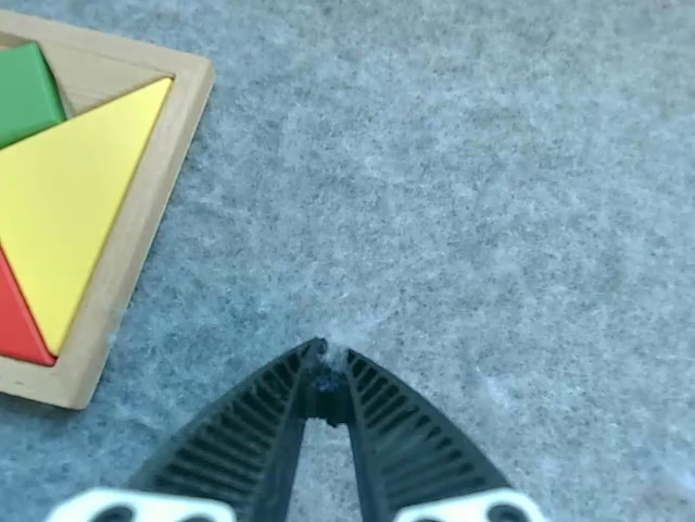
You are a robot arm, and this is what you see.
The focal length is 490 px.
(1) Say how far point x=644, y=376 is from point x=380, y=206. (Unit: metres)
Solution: approximately 0.102 metres
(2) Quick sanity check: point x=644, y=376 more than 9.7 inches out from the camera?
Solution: no
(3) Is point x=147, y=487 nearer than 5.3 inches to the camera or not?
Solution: yes
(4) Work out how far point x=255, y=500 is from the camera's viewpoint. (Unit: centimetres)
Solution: approximately 8.0 centimetres
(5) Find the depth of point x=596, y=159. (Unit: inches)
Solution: approximately 7.1 inches
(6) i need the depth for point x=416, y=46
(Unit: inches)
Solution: approximately 7.5 inches
